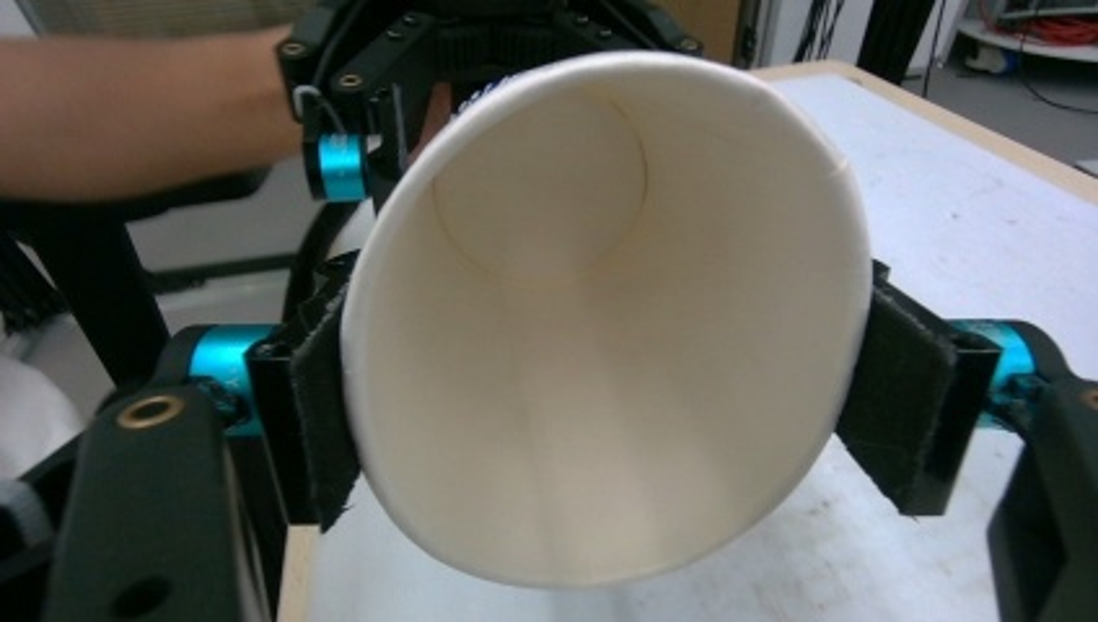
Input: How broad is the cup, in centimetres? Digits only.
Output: 8.1
